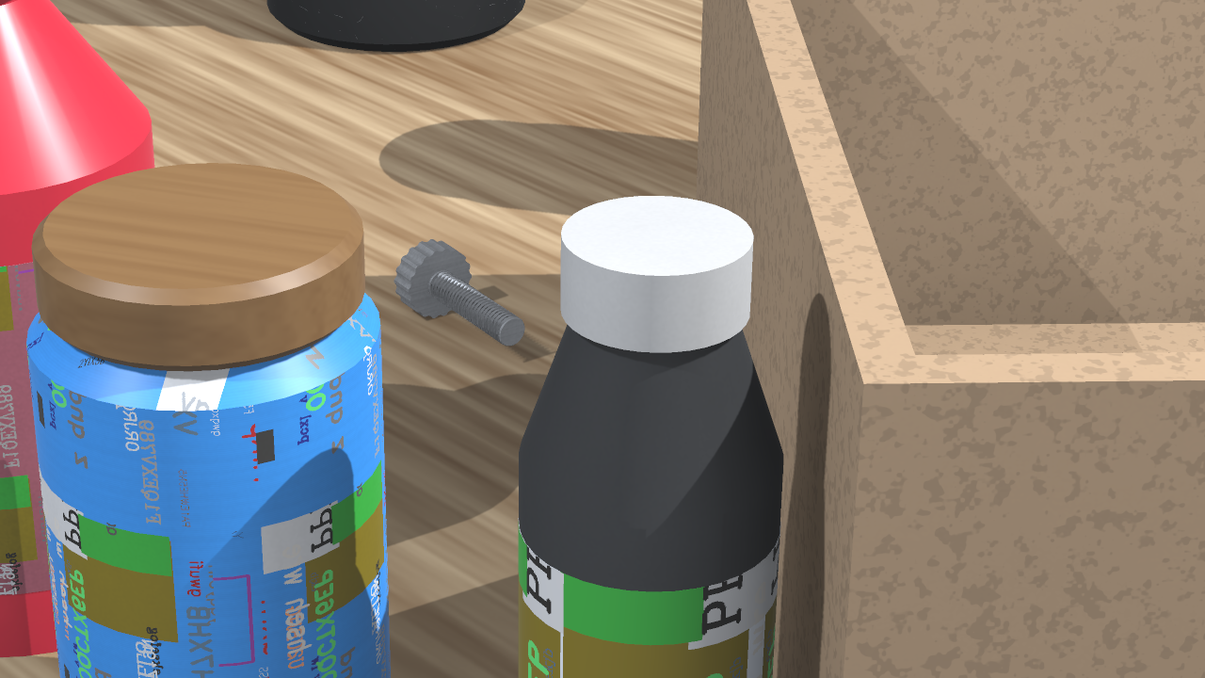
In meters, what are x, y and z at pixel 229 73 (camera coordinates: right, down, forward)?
(-0.120, -0.085, 0.804)

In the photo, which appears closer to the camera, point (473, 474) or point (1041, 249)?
point (473, 474)

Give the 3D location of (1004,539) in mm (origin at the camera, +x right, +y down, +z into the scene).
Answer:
(61, 30, 377)

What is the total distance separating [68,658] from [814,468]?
139mm

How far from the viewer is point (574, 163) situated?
742 mm

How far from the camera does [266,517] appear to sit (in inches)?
16.54

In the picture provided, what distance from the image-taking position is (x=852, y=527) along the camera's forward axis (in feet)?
1.232

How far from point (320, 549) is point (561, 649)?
51 millimetres

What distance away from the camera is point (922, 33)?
23.87 inches

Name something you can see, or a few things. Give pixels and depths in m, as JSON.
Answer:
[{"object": "bolt", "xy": [448, 289], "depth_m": 0.637}, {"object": "jar", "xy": [210, 428], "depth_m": 0.410}]

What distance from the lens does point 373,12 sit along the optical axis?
0.814 metres

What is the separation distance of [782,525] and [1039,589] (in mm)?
87

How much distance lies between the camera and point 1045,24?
60.7 centimetres

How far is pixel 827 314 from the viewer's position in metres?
0.399

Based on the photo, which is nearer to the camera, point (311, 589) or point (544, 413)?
point (544, 413)

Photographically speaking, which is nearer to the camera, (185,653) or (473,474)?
(185,653)

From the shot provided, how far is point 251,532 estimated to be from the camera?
1.379 feet

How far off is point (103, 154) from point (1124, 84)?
0.265 metres
